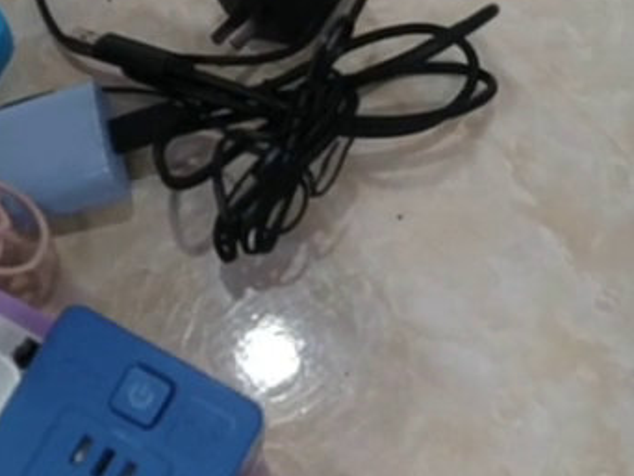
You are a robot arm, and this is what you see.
Compare the depth of the point at (195,180) and the point at (158,378). Which is farther?
=> point at (195,180)
Are the camera and the point at (316,141) separated by more than 700 millimetres? Reply YES or NO.
=> NO
Estimate the camera's range to the point at (310,2). Measure in mm. Roughly is fine. Number only.
=> 345
What distance is the point at (126,89) from the camera at in mm? Roughly is fine. Number only.
=> 339
